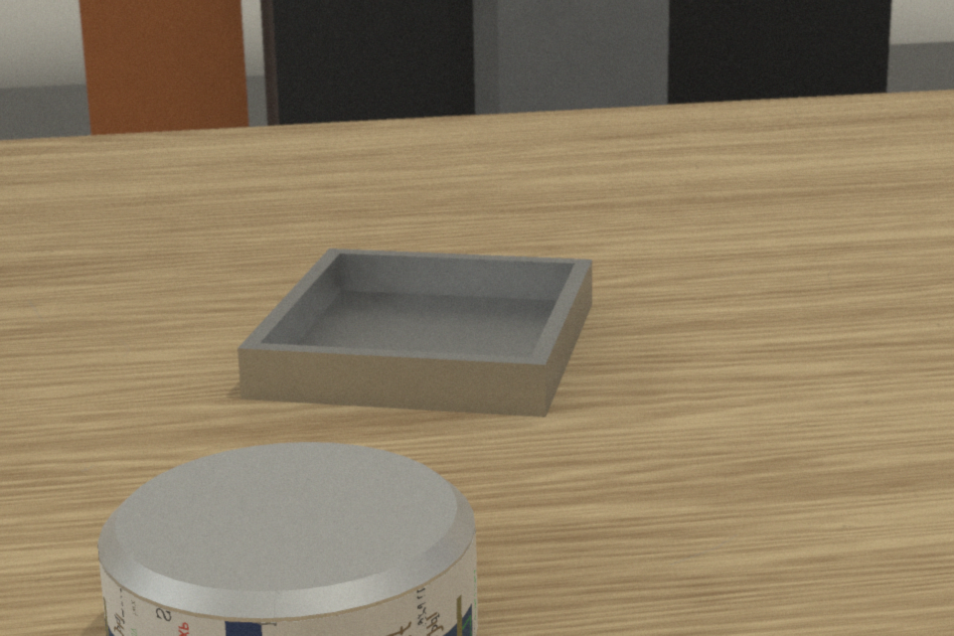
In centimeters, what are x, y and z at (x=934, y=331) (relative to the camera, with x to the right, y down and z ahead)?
(15.6, 0.5, 60.6)

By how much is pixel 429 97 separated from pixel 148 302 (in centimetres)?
182.1

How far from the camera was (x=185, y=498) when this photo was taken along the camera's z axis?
40.9 centimetres

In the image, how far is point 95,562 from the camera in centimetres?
45.6

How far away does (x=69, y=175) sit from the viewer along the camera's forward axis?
0.82 meters

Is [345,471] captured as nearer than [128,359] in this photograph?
Yes

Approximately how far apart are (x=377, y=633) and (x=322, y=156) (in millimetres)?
502

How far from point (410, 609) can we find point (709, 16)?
10.947 ft

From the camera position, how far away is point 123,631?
0.38 metres

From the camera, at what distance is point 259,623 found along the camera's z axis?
36.4 cm

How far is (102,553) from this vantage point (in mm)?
391

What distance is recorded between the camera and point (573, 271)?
62.0cm

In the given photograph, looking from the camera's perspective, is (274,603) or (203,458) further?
(203,458)

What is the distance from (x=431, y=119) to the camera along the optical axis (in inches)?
36.15

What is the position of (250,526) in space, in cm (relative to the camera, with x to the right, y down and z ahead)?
(-5.0, 4.6, 39.5)

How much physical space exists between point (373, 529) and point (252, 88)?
15.080 ft

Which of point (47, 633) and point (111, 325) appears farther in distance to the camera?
point (111, 325)

